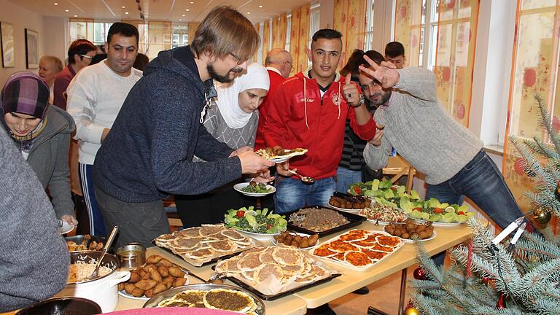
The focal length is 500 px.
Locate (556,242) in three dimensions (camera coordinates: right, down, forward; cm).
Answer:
(82, 25, 148)

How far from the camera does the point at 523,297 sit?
3.38 ft

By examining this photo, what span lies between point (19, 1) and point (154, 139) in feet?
38.5

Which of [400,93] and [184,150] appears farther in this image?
[400,93]

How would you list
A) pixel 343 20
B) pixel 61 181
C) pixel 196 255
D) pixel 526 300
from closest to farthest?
1. pixel 526 300
2. pixel 196 255
3. pixel 61 181
4. pixel 343 20

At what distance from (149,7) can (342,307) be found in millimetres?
10578

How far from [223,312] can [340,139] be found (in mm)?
2494

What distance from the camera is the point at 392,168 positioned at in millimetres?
4754

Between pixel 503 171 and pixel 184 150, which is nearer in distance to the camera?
pixel 184 150

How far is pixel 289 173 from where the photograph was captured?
2.76 metres

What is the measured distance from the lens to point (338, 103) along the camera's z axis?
3041 mm

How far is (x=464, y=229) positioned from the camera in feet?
8.19

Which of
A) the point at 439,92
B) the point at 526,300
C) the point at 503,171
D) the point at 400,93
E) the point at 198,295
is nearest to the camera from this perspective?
the point at 526,300

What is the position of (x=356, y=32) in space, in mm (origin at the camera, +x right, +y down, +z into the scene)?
(1191, -1955, 7836)

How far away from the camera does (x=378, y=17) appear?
7.08 meters

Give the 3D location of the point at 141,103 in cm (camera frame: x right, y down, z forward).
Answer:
(-50, -20, 182)

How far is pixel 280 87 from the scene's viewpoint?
3123 mm

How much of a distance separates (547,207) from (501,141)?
344 cm

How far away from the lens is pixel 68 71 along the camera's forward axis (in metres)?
4.58

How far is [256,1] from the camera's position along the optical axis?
10172mm

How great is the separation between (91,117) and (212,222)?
3.08ft

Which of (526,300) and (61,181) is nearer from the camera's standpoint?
(526,300)

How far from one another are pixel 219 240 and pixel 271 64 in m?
3.00
